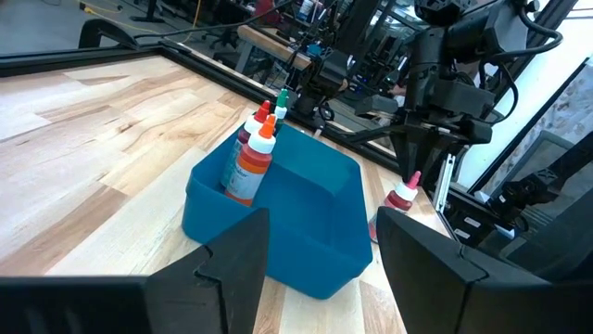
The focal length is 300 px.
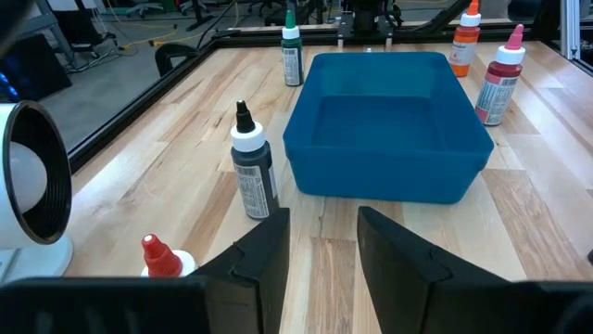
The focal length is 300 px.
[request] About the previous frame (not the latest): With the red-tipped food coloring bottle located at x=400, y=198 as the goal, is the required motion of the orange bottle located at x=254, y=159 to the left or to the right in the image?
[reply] right
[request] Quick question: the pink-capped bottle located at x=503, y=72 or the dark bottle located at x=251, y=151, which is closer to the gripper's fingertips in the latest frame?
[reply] dark bottle
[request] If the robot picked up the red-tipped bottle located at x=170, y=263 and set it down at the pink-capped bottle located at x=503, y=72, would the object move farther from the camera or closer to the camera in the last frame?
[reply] farther
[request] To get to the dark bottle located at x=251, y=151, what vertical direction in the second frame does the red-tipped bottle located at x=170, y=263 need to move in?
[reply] up
